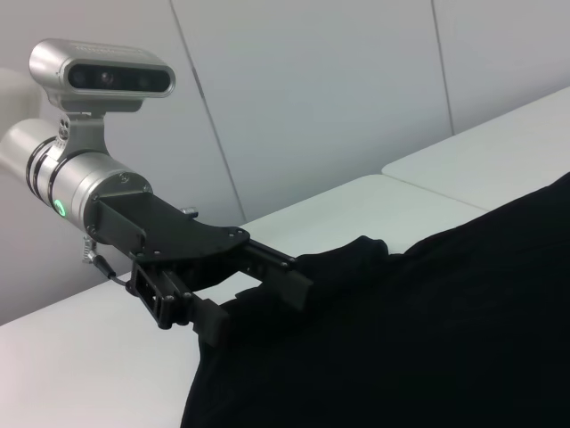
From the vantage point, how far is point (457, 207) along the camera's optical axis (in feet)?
2.130

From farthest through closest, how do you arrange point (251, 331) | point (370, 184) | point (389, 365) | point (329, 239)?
point (370, 184)
point (329, 239)
point (251, 331)
point (389, 365)

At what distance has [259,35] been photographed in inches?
32.00

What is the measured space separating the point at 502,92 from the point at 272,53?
0.414m

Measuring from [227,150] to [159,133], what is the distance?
107 millimetres

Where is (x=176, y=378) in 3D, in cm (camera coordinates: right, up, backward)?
(-10.4, -15.0, -49.8)

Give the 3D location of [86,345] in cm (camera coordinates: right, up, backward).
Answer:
(-22.6, -14.5, -60.5)

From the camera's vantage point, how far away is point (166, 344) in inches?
21.93

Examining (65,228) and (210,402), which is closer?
(210,402)

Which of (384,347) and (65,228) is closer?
(384,347)

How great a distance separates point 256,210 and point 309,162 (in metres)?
0.120

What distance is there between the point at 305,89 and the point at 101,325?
1.525ft

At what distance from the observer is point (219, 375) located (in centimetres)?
46.8

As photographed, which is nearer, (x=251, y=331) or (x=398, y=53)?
(x=251, y=331)

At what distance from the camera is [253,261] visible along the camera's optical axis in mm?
367

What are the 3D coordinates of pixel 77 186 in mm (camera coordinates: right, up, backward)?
(-148, 20, -380)

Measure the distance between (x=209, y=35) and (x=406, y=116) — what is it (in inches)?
13.75

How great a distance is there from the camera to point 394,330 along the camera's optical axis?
18.08 inches

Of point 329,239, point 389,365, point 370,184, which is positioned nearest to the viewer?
point 389,365

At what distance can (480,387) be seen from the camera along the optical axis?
380mm

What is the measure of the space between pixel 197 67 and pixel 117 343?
1.388ft

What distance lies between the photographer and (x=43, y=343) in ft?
2.096

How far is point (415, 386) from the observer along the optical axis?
0.398m
